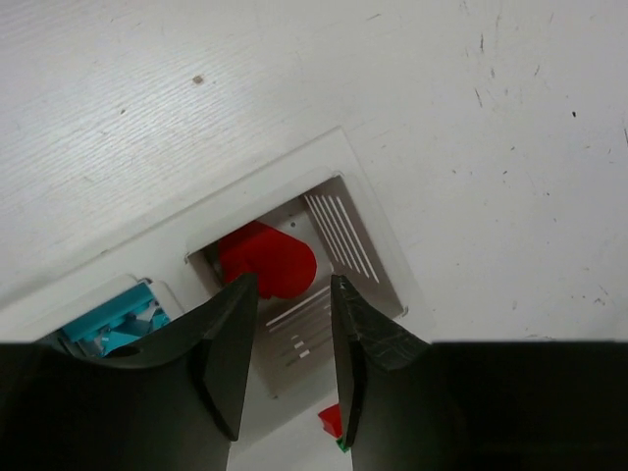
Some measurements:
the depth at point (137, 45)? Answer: About 25.8 centimetres.
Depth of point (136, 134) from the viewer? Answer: About 26.5 centimetres.
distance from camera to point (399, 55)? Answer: About 30.4 centimetres.
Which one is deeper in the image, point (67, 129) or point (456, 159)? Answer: Point (456, 159).
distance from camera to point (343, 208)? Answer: About 18.8 centimetres.
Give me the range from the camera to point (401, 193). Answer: About 31.9 centimetres.
